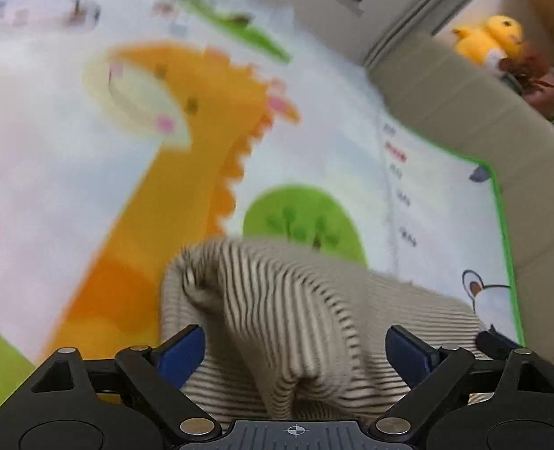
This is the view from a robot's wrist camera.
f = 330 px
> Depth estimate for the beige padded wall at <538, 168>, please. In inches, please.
Maybe 20.1 in.
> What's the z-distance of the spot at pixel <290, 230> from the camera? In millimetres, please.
Somewhere near 278 mm.
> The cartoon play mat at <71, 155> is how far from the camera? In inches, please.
Roughly 7.4 in.
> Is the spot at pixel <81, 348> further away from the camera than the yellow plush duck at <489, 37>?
Nope.
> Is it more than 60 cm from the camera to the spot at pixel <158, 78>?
Nope.
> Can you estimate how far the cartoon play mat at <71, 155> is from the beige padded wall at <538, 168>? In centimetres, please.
I get 73.7 cm.
